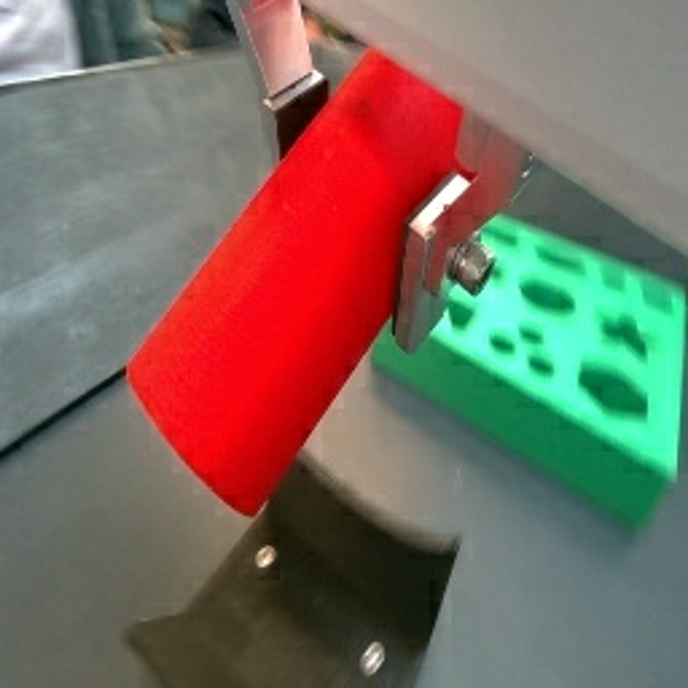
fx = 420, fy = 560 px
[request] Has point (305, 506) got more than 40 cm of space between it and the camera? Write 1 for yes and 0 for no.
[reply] 0
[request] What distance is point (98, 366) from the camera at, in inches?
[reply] 13.5 in
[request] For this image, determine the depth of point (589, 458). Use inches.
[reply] 11.7 in
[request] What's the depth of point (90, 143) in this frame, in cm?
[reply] 38.7 cm
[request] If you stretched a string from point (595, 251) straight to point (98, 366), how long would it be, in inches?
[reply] 21.3 in
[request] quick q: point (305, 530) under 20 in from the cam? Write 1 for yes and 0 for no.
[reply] 1
